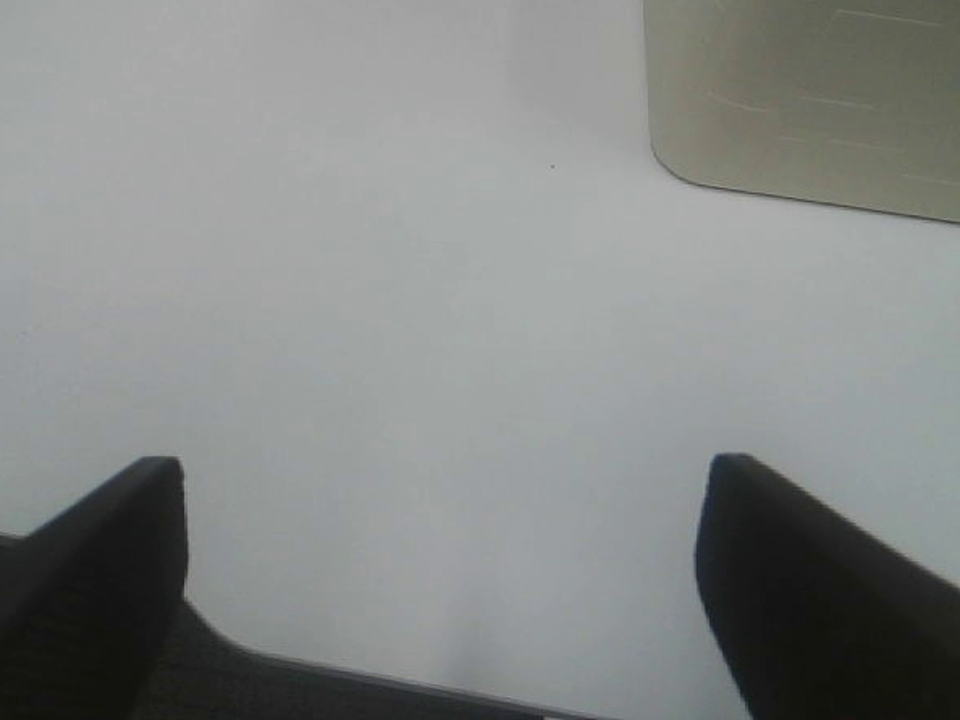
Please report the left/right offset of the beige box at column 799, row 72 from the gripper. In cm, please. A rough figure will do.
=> 16 centimetres to the right
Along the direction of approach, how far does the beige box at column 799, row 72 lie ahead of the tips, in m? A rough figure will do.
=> 0.26 metres
